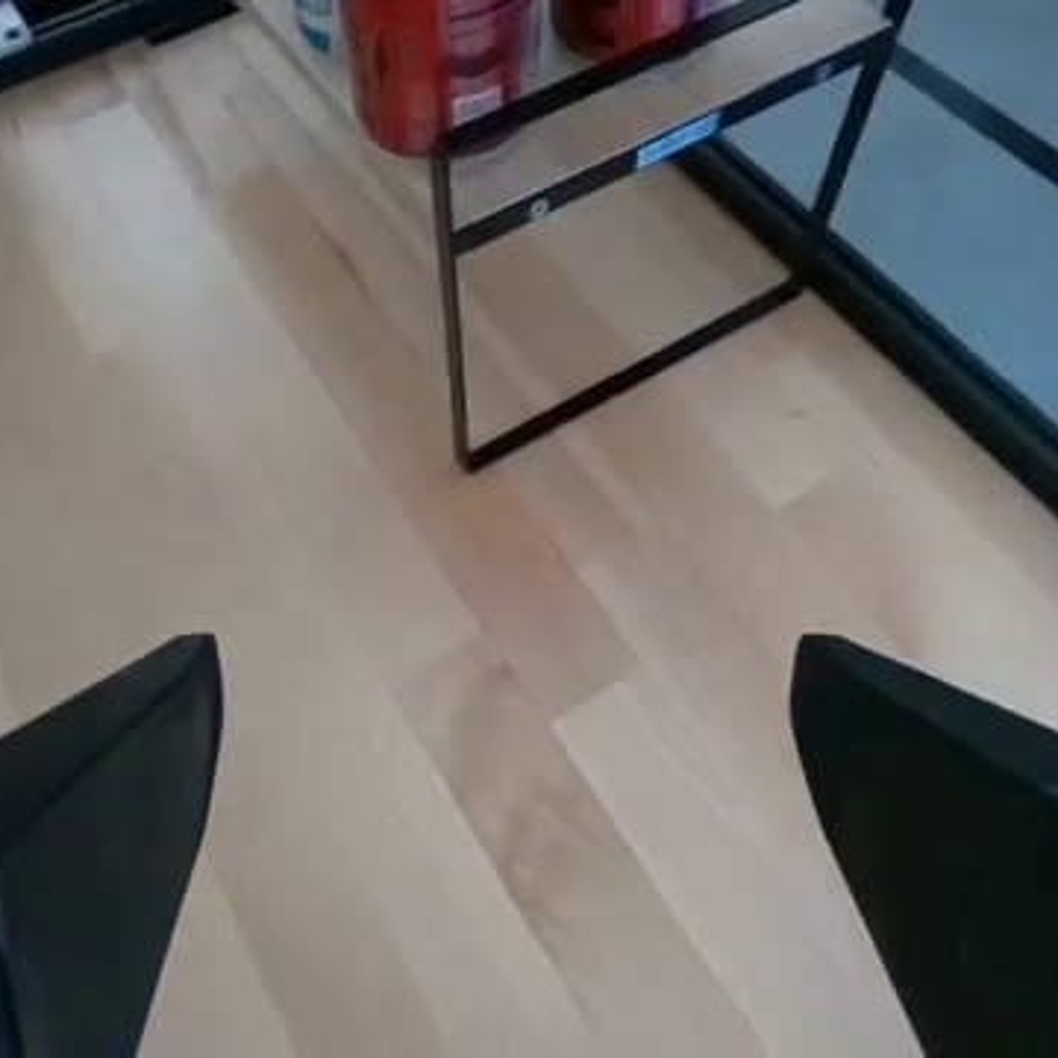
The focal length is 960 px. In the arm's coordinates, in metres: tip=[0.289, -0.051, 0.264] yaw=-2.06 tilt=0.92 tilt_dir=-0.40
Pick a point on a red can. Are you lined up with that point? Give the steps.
Red can: pixel (436, 48)
Going straight down, the gripper lands at: (543, 984)
Offset right in the image ≈ -0.018 m
Offset up in the image ≈ 0.240 m
Image right, in the arm's axes = (cos(yaw), sin(yaw)) = (cos(-2.06), sin(-2.06)) = (-0.470, -0.883)
Image up, in the arm's axes = (-sin(yaw), cos(yaw)) = (0.883, -0.470)
Move = offset right × image right + offset up × image up = -0.018 × (-0.470, -0.883) + 0.240 × (0.883, -0.470) = (0.220, -0.097) m
Target = tip + move = (0.289, -0.051) + (0.220, -0.097) = (0.509, -0.148) m
Length of the move = √(0.220² + (-0.097)²) = 0.240 m
Lined up (within 0.02 m)? 0.240 ≥ 0.02, so no
